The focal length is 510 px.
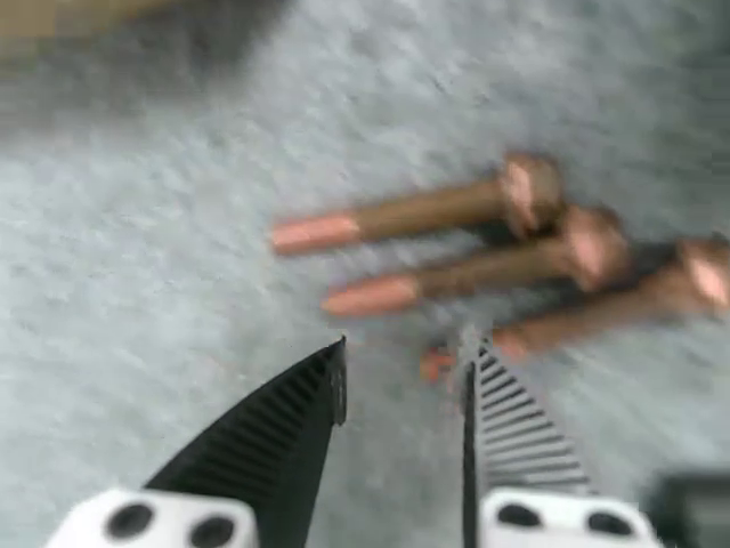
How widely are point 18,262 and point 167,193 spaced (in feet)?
0.33

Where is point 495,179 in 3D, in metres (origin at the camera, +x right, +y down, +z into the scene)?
(0.031, -0.023, 0.123)

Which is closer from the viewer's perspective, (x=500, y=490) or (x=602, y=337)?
(x=500, y=490)

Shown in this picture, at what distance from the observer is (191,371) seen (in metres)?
0.20

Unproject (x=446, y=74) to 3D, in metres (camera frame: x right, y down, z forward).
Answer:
(0.019, -0.047, 0.121)

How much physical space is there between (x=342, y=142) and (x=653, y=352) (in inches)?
3.64

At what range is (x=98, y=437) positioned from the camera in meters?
0.24

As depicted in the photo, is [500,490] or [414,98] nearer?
[500,490]

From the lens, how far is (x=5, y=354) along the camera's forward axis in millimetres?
254

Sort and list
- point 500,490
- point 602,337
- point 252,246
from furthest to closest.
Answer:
point 252,246, point 602,337, point 500,490

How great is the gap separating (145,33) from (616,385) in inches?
6.47

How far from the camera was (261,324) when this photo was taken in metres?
0.17

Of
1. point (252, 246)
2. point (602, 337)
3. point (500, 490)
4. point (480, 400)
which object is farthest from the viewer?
point (252, 246)

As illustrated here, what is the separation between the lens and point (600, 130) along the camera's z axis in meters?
0.11

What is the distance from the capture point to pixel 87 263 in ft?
0.67

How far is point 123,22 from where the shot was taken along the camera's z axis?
6.20 inches

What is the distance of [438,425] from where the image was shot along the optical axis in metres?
0.15

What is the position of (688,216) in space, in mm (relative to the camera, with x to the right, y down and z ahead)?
(68, -13, 109)

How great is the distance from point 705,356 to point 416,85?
3.59 inches

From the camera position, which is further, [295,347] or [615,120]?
[295,347]

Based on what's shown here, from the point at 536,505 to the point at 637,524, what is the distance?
0.01 meters

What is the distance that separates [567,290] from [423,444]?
67 mm

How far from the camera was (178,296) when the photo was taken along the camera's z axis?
0.19 metres
